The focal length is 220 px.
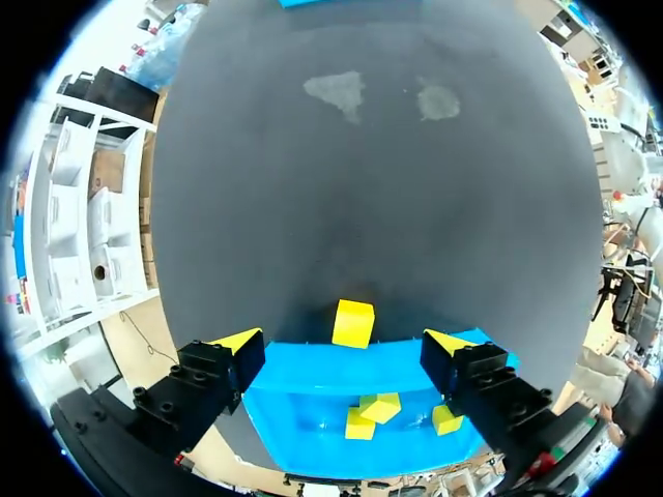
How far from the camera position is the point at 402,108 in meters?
0.169

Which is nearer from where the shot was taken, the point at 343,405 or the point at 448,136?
the point at 448,136

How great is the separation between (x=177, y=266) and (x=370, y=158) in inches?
9.55

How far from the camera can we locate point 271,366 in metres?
0.155

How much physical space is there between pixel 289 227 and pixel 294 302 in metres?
0.070

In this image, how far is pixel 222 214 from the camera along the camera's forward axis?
19.4 centimetres

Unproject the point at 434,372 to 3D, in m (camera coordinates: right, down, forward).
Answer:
(0.045, 0.058, 0.088)

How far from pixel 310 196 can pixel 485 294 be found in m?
0.195

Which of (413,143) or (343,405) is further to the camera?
(343,405)

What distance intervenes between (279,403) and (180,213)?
9.27 inches

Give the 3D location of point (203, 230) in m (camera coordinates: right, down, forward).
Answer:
(-0.146, -0.024, 0.197)

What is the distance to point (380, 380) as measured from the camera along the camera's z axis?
0.434 ft

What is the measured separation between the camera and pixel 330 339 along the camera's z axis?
0.199 metres

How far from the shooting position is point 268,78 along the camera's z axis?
17.2 centimetres

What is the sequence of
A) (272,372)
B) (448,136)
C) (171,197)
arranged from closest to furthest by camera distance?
(272,372) < (448,136) < (171,197)

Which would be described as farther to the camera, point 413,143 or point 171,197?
point 171,197

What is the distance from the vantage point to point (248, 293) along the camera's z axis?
0.659 ft

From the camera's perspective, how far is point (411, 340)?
0.621ft

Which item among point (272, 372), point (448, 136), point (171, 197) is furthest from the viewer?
point (171, 197)

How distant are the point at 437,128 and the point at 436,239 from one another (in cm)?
10.7

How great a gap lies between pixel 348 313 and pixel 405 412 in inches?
6.55

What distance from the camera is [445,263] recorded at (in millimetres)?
183

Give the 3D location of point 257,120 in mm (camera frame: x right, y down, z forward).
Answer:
(-85, -135, 180)
